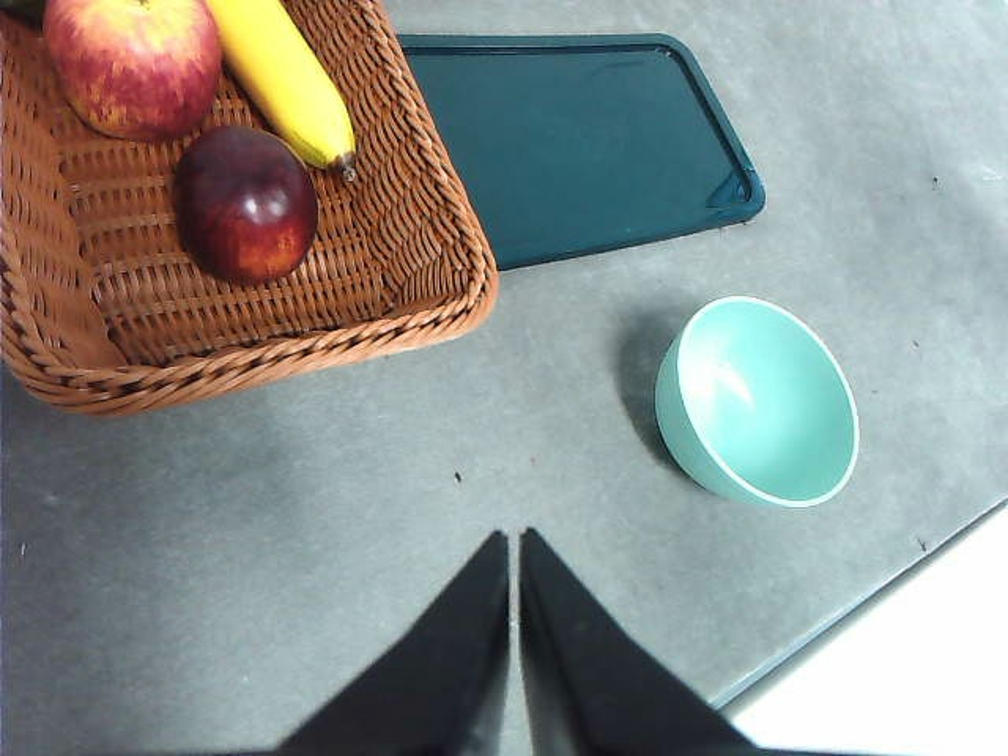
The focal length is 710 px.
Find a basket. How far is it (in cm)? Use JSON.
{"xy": [411, 314], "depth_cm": 31.2}
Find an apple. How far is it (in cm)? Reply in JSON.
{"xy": [133, 65], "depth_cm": 29.5}
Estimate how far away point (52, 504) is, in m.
0.28
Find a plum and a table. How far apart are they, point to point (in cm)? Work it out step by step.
Plum: pixel (246, 205), depth ≈ 29.3 cm
Table: pixel (315, 520), depth ≈ 32.3 cm
Offset in the image plane ≈ 13.6 cm
Depth offset = 32.3 − 29.3 = 3.0 cm
Distance = √(offset in the image plane² + depth offset²) = √(13.6² + 3.0²) = 13.9 cm
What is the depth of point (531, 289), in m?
0.42
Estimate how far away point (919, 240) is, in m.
0.61
